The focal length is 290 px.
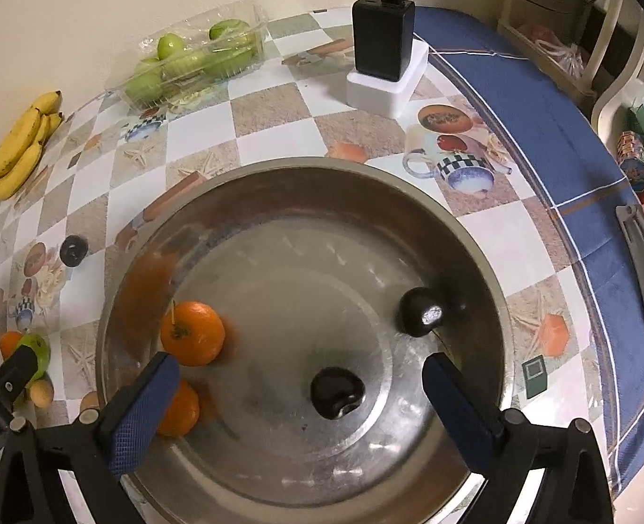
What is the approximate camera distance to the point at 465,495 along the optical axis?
94mm

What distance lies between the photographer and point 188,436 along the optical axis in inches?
5.53

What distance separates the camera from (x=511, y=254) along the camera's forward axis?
0.169 metres

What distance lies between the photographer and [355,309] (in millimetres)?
165

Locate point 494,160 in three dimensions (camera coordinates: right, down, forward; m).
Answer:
(0.143, -0.083, 0.196)

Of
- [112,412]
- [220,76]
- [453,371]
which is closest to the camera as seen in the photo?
[112,412]

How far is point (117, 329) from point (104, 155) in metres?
0.215

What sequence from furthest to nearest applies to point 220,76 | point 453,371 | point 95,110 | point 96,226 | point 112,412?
1. point 95,110
2. point 220,76
3. point 96,226
4. point 453,371
5. point 112,412

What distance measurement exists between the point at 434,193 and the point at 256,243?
0.414 feet

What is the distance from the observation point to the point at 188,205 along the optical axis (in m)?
0.161

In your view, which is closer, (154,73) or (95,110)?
(154,73)

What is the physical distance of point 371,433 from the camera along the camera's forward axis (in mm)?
139

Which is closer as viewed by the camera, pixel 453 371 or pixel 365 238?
pixel 453 371

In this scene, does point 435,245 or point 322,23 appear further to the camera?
point 322,23

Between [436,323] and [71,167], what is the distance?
403 millimetres

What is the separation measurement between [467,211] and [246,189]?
0.148m

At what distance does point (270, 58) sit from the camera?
0.264m

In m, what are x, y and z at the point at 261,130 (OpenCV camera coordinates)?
(-0.049, -0.111, 0.221)

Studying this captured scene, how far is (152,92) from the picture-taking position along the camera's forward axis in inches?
9.22

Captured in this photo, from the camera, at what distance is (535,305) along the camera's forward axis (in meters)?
0.155

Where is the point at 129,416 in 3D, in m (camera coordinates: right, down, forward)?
(-0.055, 0.044, 0.061)

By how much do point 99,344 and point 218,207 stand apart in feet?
0.380

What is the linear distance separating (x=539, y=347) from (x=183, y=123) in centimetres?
34.6
